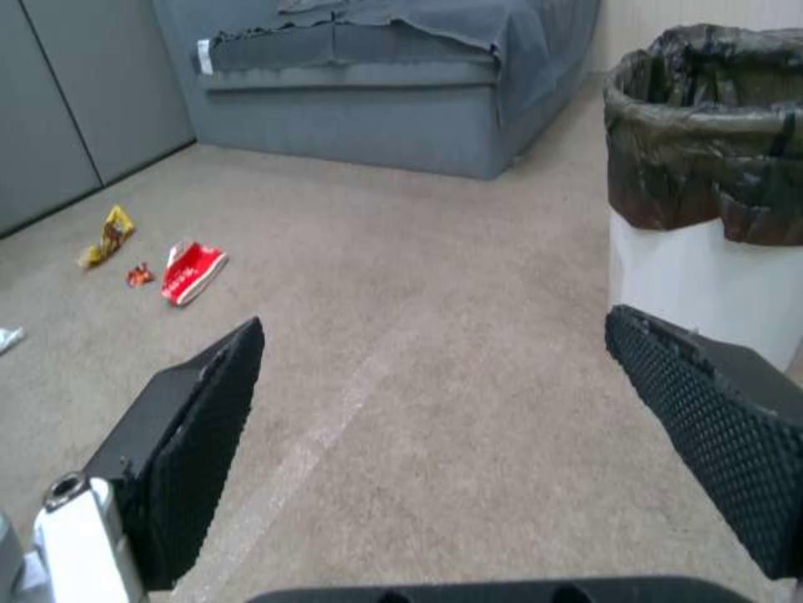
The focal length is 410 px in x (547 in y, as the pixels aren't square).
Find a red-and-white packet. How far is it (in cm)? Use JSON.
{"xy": [191, 271], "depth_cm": 84.6}
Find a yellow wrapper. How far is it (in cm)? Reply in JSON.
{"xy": [107, 238], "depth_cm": 107.8}
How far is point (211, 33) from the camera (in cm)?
154.2
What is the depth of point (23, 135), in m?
1.305
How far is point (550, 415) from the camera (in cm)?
46.6
